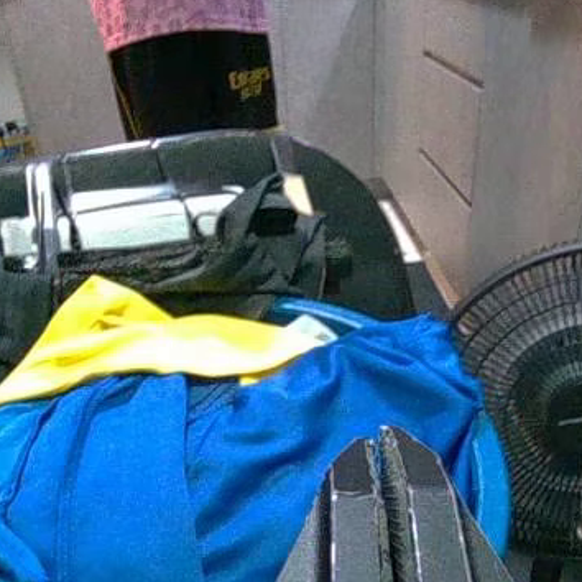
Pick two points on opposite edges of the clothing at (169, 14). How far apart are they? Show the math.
Physical span: about 28.1 cm
Opposite edges: (94, 14), (265, 14)
Span in the image = 265 - 94 = 171 px
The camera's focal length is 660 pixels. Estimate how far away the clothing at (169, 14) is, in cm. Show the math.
Depth = focal length * physical span / span in the image = 660 * 28.1 / 171 = 108.5 cm
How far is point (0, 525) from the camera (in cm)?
27.3
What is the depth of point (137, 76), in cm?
107.4
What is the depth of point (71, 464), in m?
0.296
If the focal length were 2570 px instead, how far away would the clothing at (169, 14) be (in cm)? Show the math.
Depth = focal length * physical span / span in the image = 2570 * 28.1 / 171 = 422.3 cm
